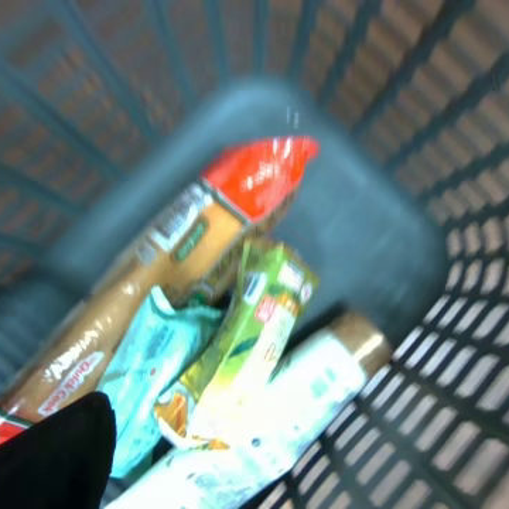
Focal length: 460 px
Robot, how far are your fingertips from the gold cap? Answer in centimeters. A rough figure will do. About 23 centimetres straight-line.
